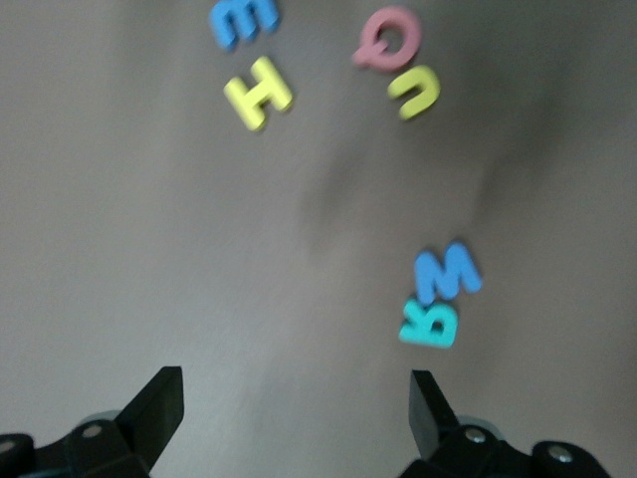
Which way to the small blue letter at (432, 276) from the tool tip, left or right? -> Right, judging by the image.
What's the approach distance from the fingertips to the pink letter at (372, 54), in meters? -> Approximately 0.071m.
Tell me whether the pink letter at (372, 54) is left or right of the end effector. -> Right for the pink letter at (372, 54).
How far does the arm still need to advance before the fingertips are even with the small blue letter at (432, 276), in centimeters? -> Roughly 7.7cm ahead of the tips.
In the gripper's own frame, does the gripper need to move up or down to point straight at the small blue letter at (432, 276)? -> Move up.
